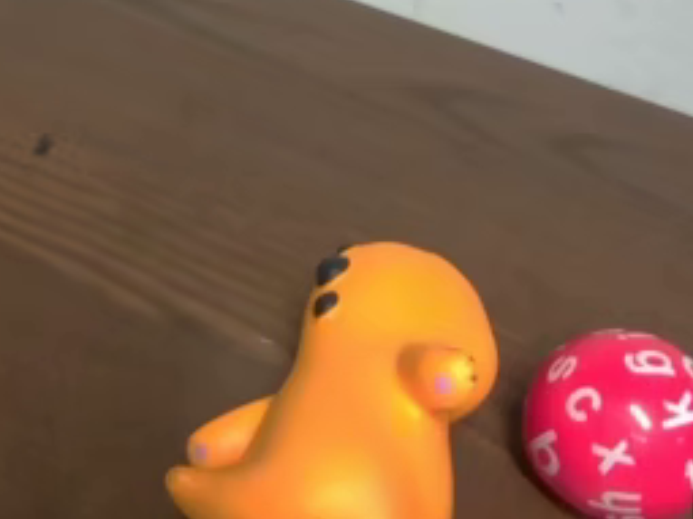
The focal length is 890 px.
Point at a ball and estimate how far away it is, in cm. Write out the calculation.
Pixel: (620, 398)
Edge pixels: (589, 515), (644, 336)
Apparent size = √((644 − 589)² + (515 − 336)²) = 187 px
Physical size ≈ 6.2 cm
Distance from the camera = focal length × physical size / apparent size = 890 × 6.2 / 187 = 29.5 cm
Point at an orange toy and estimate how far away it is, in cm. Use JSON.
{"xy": [319, 482], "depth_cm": 22.1}
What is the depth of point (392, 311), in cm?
27.9
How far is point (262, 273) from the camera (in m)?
0.373
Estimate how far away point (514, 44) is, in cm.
60.4
